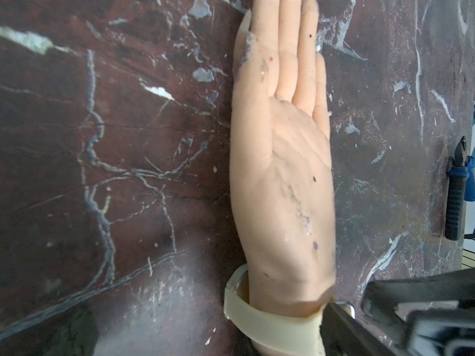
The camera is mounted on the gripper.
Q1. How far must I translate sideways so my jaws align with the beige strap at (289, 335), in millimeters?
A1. 40 millimeters to the right.

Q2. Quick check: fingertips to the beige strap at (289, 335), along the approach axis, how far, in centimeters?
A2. 0.6 centimeters.

